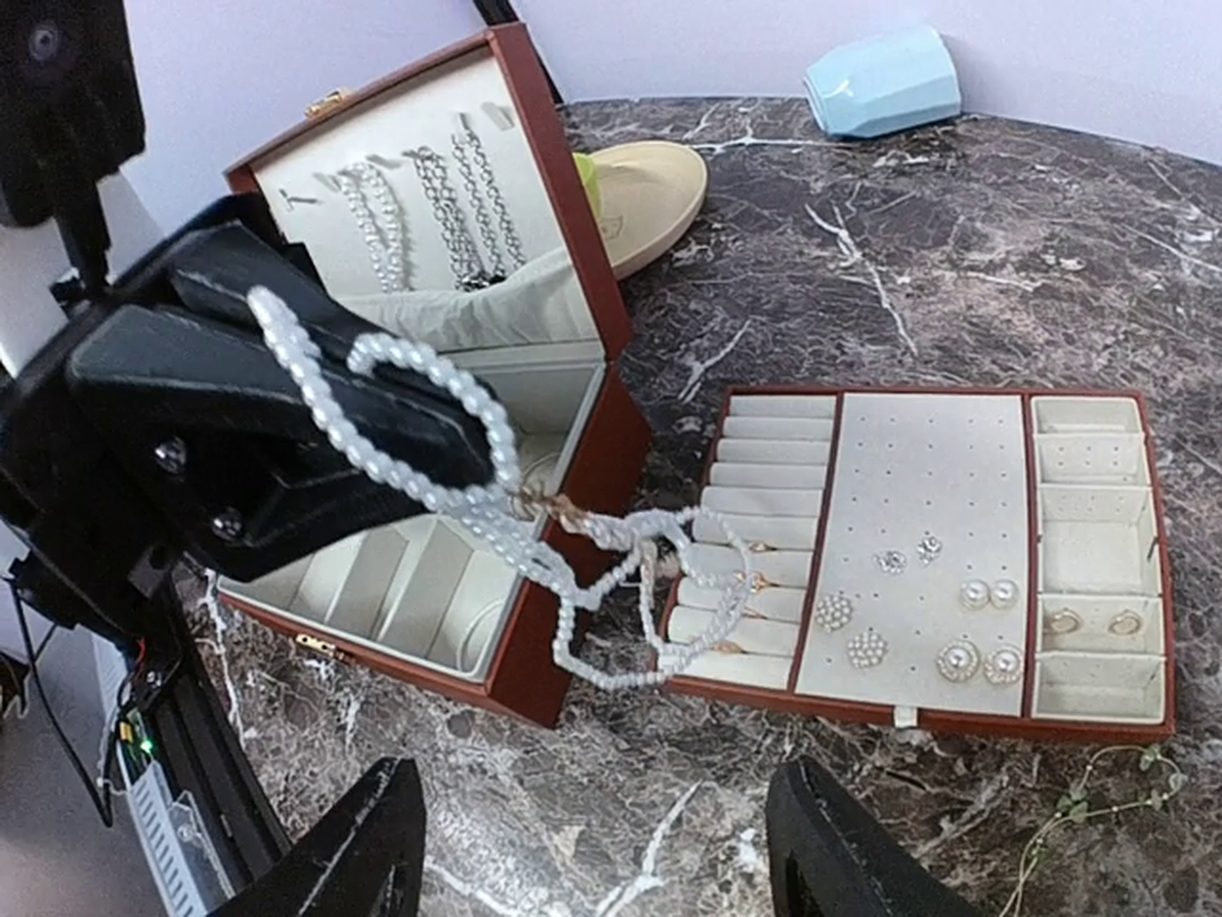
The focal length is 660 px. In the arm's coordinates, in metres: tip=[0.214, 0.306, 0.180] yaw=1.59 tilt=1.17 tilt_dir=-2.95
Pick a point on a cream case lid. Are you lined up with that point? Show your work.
Cream case lid: at (485, 85)
Spot straight below the gripper: (770, 857)
Error right in the image ≈ -0.041 m
Error up in the image ≈ 0.282 m
Image right, in the arm's axes = (cos(yaw), sin(yaw)) = (cos(1.59), sin(1.59)) = (-0.019, 1.000)
Image up, in the arm's axes = (-sin(yaw), cos(yaw)) = (-1.000, -0.019)
Move = error right × image right + error up × image up = -0.041 × (-0.019, 1.000) + 0.282 × (-1.000, -0.019) = (-0.281, -0.046) m
Goal = tip + move = (0.214, 0.306) + (-0.281, -0.046) = (-0.067, 0.260) m
Length of the move = √((-0.281)² + (-0.046)²) = 0.285 m
Lined up (within 0.02 m)? 0.285 ≥ 0.02, so no
